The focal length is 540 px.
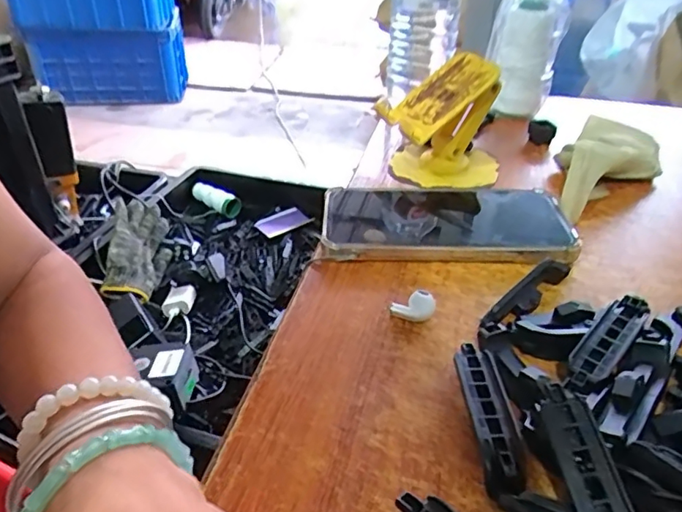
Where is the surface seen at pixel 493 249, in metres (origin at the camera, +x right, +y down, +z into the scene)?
(0.097, -0.004, 0.347)

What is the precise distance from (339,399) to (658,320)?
0.179 meters

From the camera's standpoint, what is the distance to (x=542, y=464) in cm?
23.5

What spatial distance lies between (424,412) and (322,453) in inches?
2.08

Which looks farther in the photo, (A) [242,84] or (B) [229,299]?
(A) [242,84]

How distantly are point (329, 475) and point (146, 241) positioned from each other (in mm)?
758

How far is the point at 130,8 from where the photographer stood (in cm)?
214.8

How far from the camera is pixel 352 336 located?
0.991 feet

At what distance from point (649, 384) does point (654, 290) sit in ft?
0.394

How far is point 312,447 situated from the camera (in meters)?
0.243

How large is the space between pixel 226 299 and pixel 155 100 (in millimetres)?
1692

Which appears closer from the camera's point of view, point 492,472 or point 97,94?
point 492,472

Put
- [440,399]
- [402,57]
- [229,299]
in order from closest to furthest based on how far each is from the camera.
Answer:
[440,399]
[402,57]
[229,299]

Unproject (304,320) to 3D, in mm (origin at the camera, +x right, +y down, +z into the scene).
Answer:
(-21, 37, 311)

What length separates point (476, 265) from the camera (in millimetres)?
353

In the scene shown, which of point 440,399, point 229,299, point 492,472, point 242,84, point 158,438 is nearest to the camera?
point 158,438

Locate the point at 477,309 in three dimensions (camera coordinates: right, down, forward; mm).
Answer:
(79, 31, 317)

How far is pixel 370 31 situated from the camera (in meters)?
2.505

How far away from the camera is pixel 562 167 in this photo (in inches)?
18.55

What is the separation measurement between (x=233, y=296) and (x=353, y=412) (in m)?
0.609

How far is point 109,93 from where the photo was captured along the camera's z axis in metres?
2.234

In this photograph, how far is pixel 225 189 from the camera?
1073 mm

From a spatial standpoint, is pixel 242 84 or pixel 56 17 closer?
pixel 56 17
